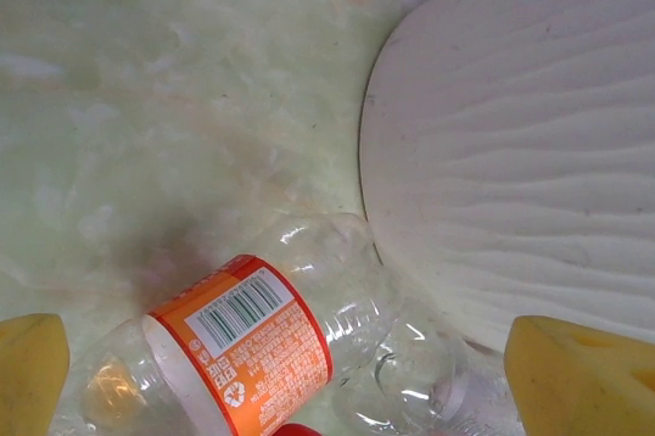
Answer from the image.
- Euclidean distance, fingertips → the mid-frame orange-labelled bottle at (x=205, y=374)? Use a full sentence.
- From the end effector fingertips to the mid-frame orange-labelled bottle at (x=205, y=374) it is 59 mm.
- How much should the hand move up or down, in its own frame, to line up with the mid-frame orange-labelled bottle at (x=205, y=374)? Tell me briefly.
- The gripper should go 50 mm down.
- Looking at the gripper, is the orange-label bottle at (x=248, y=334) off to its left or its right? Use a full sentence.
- Relative to the gripper, the orange-label bottle at (x=248, y=334) is on the left.
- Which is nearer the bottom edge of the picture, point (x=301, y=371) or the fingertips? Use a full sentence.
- Point (x=301, y=371) is closer to the bottom edge than the fingertips.
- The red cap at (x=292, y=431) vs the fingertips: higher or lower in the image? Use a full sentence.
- In the image, the red cap at (x=292, y=431) appears lower than the fingertips.
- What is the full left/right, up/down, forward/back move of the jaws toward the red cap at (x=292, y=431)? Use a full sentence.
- The move that takes the tool tip to the red cap at (x=292, y=431), in its own frame, is 3 mm right, 111 mm down and 42 mm forward.
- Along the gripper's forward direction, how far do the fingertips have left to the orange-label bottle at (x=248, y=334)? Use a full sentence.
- Along the tool axis, the orange-label bottle at (x=248, y=334) sits beyond the tool tip by 35 mm.
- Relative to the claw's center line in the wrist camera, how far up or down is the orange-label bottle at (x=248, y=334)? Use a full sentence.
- The TCP, moving up or down in the tool frame to center on the orange-label bottle at (x=248, y=334), needs to go 47 mm down.
